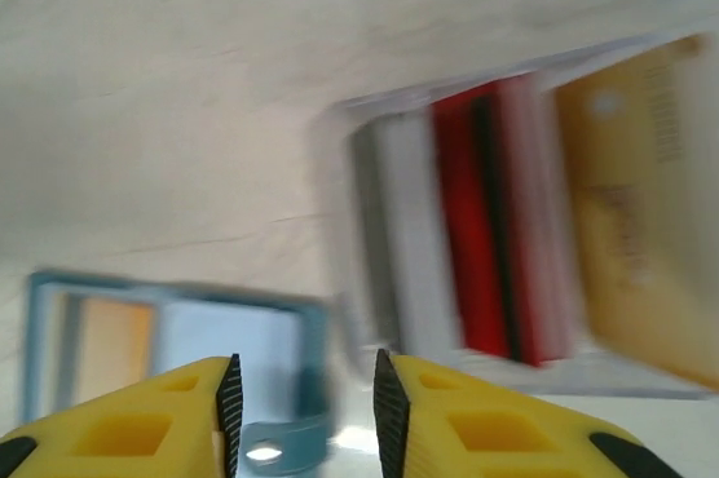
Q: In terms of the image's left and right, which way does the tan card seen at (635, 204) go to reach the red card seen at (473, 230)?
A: Left
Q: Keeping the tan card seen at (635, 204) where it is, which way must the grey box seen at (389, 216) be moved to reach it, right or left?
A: Right
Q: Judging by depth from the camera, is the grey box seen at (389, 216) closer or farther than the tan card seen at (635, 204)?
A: Farther
